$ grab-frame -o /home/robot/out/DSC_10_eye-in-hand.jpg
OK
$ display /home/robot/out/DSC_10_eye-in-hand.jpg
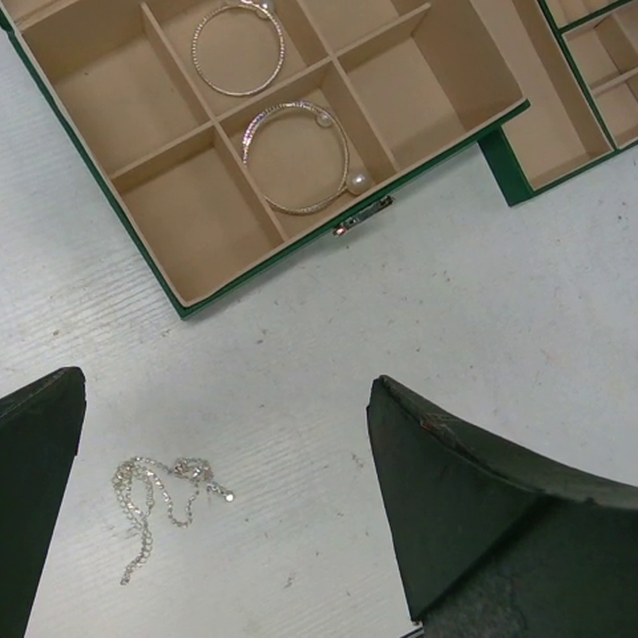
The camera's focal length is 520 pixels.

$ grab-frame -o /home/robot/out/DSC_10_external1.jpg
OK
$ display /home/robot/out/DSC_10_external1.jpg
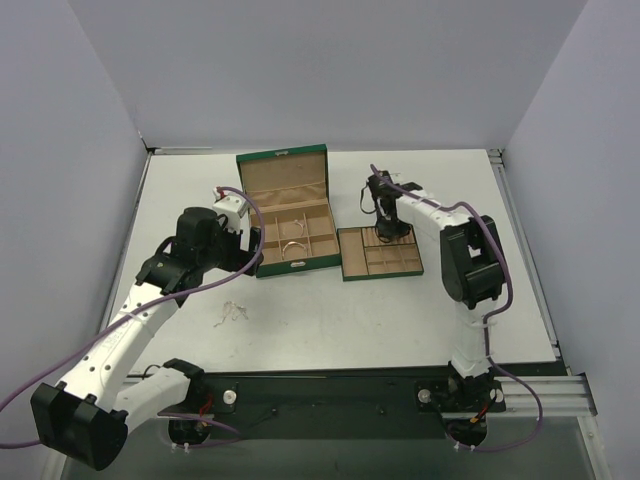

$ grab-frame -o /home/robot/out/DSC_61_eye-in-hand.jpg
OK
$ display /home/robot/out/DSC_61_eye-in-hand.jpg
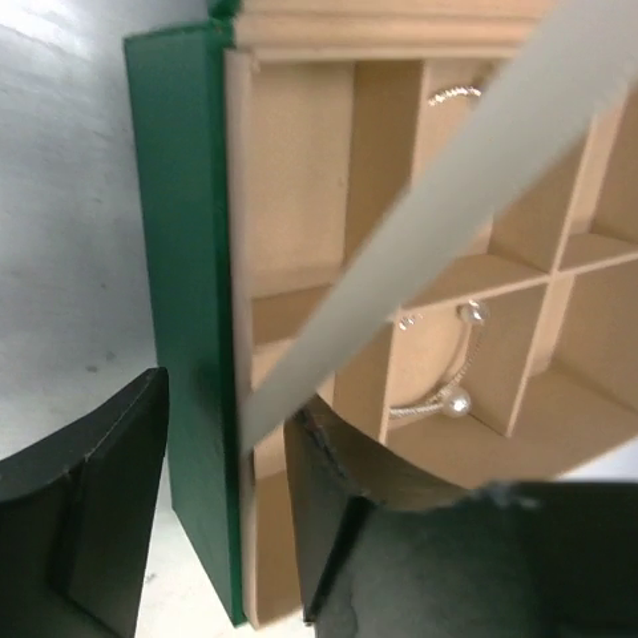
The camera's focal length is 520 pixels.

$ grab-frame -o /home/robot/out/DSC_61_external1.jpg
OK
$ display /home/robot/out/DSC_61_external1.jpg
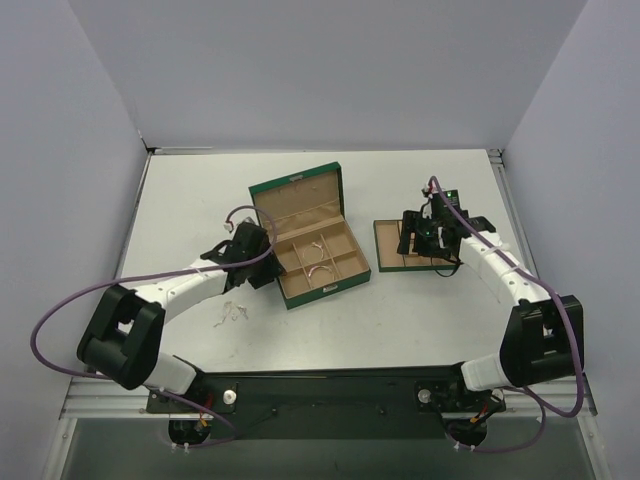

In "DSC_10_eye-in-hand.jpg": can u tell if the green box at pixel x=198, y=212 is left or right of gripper Left for the green box at pixel x=198, y=212.
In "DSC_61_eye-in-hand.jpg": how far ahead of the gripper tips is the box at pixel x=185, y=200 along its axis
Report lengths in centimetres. About 1.7 cm along the axis.
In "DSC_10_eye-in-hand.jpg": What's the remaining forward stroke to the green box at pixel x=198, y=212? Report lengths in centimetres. Something like 17.5 cm.
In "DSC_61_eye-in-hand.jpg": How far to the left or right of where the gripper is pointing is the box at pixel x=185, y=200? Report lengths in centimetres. My estimate is 0.8 cm left.
